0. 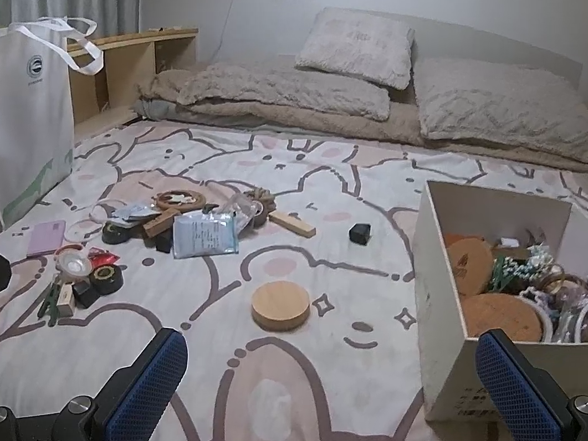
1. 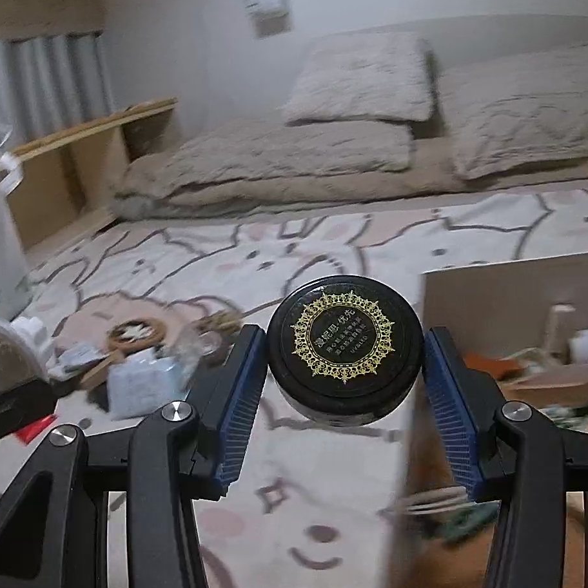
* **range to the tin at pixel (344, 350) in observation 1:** 11.0 cm
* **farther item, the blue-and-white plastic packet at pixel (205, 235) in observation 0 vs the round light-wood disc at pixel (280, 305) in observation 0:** The blue-and-white plastic packet
